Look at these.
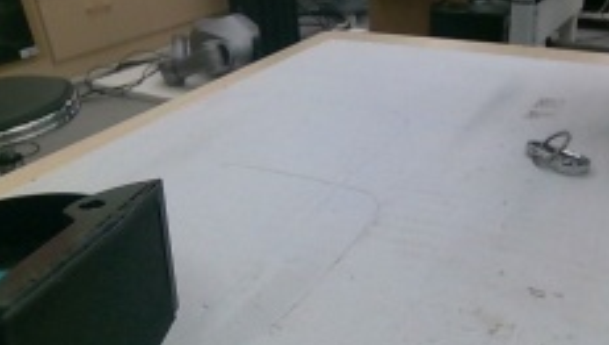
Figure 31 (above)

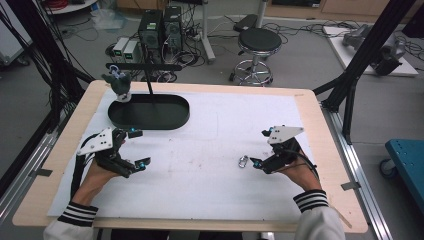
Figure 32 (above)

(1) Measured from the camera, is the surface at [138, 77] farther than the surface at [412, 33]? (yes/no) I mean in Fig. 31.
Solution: Yes.
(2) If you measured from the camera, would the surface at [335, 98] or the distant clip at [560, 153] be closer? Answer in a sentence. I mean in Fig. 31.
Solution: Pretty sure it's the distant clip at [560, 153].
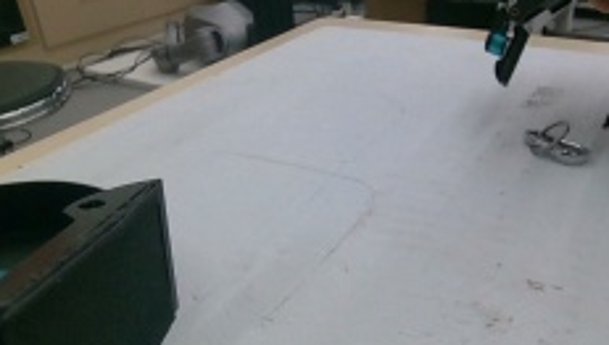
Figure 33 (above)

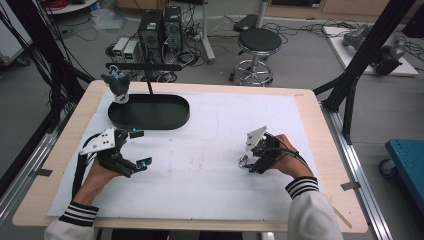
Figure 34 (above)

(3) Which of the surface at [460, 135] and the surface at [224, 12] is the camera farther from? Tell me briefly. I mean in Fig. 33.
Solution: Probably the surface at [224, 12].
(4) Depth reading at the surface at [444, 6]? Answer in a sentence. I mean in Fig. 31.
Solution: I'd estimate 2322 mm.
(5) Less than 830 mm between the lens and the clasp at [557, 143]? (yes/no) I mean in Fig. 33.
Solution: Yes.
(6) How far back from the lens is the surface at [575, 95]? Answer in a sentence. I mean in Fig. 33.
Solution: I'd estimate 444 mm.
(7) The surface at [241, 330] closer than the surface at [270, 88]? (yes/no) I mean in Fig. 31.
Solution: Yes.
